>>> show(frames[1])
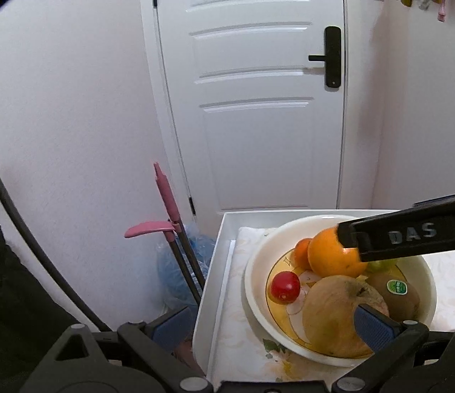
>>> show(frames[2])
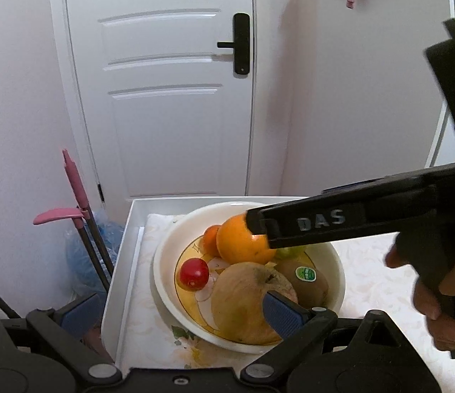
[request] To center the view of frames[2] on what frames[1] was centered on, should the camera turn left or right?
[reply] Left.
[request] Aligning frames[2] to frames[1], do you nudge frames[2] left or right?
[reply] Right.
